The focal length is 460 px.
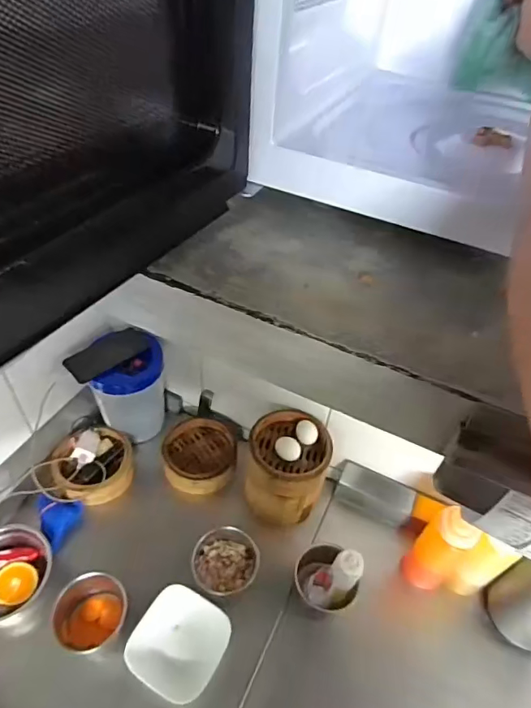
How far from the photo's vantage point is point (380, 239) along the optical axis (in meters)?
0.349

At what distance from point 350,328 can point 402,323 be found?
34 millimetres

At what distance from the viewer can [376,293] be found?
29.9 centimetres

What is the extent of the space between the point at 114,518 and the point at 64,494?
0.167 meters

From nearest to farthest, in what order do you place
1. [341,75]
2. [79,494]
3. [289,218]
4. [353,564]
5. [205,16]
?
[205,16] → [289,218] → [341,75] → [353,564] → [79,494]

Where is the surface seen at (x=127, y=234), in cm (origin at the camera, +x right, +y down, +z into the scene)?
(-7.6, -6.6, 25.1)

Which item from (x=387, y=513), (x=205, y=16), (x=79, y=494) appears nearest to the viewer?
(x=205, y=16)

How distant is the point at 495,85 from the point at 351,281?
0.929 feet

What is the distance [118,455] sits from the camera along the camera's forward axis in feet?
3.303

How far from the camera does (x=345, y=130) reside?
382mm

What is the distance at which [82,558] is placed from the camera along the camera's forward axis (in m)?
1.033

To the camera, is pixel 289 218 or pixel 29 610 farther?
pixel 29 610

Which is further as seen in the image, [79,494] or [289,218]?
[79,494]

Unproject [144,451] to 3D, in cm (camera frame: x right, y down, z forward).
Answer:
(-30.0, 24.0, 113.0)

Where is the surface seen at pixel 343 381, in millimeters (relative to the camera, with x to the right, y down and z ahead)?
(45, 16, 264)

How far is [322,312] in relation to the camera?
11.02 inches

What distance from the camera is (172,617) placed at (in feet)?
2.682

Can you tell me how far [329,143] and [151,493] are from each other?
3.199 ft

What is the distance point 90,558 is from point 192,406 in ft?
1.354

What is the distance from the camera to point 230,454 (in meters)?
1.075

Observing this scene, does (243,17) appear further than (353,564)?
No

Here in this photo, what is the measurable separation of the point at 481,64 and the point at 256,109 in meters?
0.263

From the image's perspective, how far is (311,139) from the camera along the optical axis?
35.6 centimetres
